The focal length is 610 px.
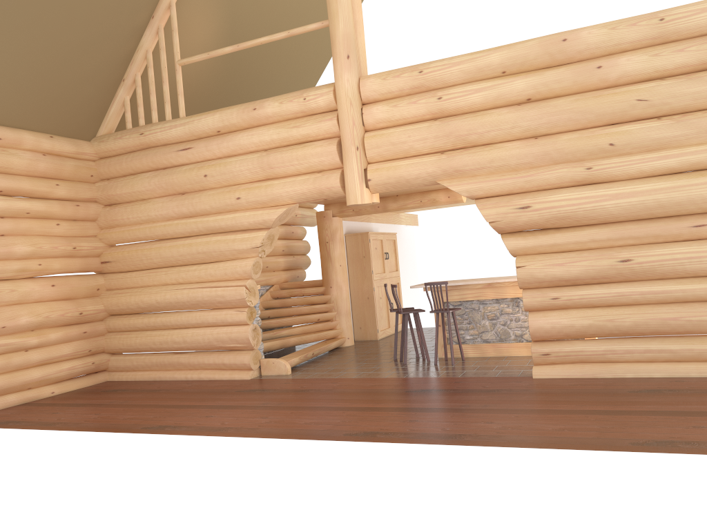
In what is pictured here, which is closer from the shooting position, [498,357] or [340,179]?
[340,179]

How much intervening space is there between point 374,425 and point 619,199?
13.6 ft

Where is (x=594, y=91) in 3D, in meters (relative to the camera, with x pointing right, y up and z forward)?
(3.11, 2.24, 7.90)

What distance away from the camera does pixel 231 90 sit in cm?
1354

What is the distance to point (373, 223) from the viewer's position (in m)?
15.4

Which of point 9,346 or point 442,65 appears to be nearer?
point 442,65

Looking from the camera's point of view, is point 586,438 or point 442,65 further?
point 442,65

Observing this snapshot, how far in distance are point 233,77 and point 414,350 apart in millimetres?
7057

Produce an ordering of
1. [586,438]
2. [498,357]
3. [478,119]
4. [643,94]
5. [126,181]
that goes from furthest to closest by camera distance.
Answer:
[126,181], [498,357], [478,119], [643,94], [586,438]

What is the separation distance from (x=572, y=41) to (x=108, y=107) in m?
7.96

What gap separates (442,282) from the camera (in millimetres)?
9582

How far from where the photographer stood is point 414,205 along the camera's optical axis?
12296 millimetres

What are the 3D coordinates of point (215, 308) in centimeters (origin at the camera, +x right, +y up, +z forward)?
(-235, -74, 1038)

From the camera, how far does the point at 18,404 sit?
9.55 meters

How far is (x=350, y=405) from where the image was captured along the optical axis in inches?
294

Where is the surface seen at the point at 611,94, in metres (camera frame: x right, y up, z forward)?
(3.24, 2.15, 7.69)

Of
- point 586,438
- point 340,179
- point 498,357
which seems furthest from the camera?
point 498,357

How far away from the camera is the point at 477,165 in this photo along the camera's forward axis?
839 centimetres

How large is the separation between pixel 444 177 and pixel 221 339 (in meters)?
4.51

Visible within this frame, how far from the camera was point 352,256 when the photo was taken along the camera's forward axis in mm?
13726

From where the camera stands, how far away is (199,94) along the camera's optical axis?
12808 mm

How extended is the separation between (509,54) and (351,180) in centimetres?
276

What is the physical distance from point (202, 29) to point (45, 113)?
134 inches
